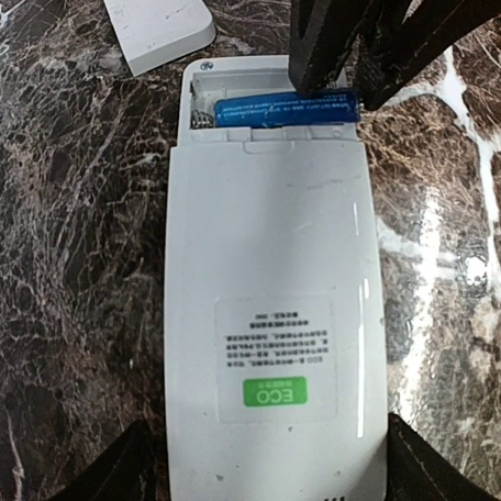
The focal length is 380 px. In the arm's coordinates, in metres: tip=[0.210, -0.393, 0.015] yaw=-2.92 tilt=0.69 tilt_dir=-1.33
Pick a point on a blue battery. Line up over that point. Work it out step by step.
Blue battery: at (334, 106)
Going straight down, the gripper lands at: (266, 438)
Error right in the image ≈ 0.020 m
Error up in the image ≈ 0.089 m
Image right, in the arm's axes = (cos(yaw), sin(yaw)) = (cos(-2.92), sin(-2.92)) = (-0.976, -0.220)
Image up, in the arm's axes = (-sin(yaw), cos(yaw)) = (0.220, -0.976)
Move = error right * image right + error up * image up = 0.020 * (-0.976, -0.220) + 0.089 * (0.220, -0.976) = (0.000, -0.091) m
New position = tip + move = (0.210, -0.393) + (0.000, -0.091) = (0.210, -0.484) m
Distance to move = sqrt(0.000^2 + (-0.091)^2) = 0.091 m
Lined up before the move (within 0.02 m)? 0.091 >= 0.02, so no
